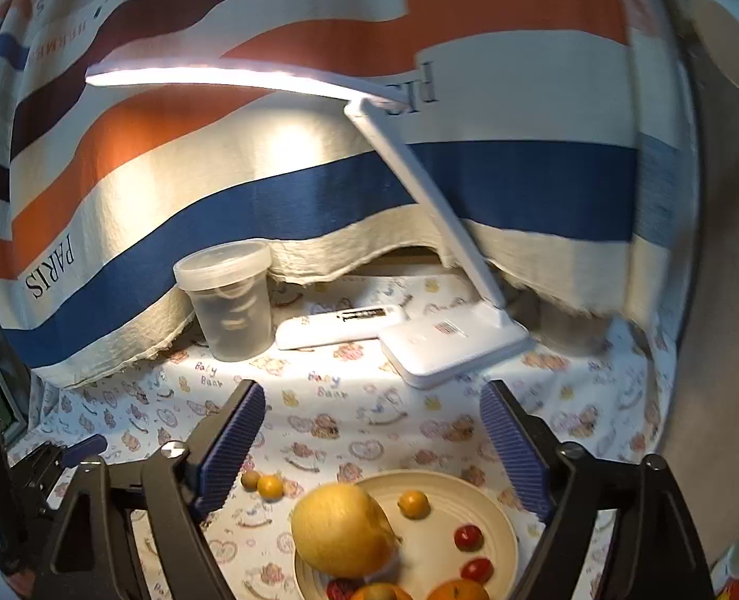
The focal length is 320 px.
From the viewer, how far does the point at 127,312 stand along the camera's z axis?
0.863 ft

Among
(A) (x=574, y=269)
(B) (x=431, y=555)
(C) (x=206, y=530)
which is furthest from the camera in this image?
(C) (x=206, y=530)

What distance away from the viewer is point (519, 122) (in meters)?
0.167

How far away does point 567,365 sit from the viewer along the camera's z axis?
25.3cm

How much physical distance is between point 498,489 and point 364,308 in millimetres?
251

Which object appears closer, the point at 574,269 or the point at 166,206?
the point at 574,269

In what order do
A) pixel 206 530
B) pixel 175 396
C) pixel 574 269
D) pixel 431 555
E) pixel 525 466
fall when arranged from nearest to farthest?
pixel 525 466, pixel 574 269, pixel 431 555, pixel 206 530, pixel 175 396

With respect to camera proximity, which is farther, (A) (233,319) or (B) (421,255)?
(B) (421,255)

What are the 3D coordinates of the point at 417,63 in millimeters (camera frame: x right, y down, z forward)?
(36, -180, 196)

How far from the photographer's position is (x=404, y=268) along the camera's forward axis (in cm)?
36.0

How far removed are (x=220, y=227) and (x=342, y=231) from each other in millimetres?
148

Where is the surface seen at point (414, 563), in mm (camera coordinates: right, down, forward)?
(39, 236, 215)

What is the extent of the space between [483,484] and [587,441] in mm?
120

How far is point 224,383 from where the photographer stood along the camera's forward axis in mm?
298

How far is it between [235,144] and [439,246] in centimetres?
22.8

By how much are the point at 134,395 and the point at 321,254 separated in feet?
1.085

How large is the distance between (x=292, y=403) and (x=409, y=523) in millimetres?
167

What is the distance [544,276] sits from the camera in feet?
0.682

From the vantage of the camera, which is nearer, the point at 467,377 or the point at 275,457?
the point at 467,377

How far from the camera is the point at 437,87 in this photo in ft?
0.634

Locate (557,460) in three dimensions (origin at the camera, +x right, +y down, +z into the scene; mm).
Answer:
(50, 43, 68)

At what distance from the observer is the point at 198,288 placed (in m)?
0.266

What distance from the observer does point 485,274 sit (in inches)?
10.48
